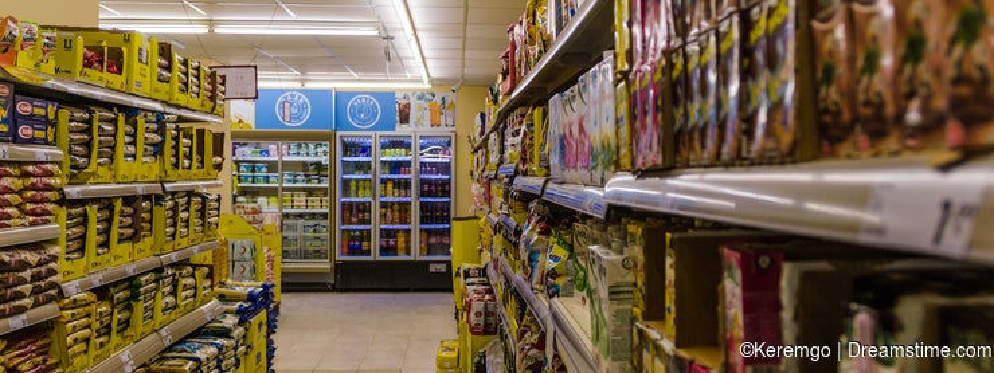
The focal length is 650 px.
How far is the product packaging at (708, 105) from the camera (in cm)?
84.5
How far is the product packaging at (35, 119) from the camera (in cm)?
228.7
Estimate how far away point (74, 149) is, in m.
2.525
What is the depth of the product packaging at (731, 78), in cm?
78.7
